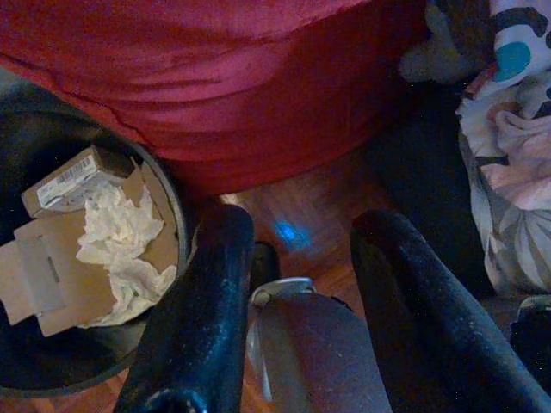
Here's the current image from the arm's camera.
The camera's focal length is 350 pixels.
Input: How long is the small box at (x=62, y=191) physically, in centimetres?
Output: 14.7 centimeters
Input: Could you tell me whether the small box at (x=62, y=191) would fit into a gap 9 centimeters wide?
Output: Yes
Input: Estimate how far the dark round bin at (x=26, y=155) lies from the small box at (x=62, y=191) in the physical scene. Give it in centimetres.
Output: 6.2 centimeters
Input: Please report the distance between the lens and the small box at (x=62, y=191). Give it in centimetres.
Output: 46.3 centimeters
